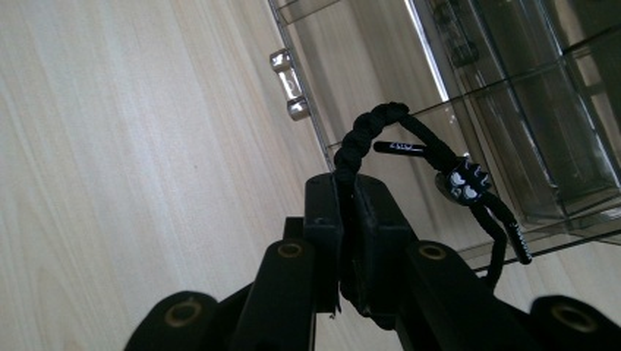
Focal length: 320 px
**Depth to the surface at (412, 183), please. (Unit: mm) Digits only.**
188

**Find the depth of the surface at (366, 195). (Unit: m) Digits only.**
0.08

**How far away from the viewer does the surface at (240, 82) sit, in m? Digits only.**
0.19

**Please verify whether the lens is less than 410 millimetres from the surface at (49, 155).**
Yes

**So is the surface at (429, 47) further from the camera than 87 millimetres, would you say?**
Yes

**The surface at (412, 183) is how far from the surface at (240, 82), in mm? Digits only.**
118

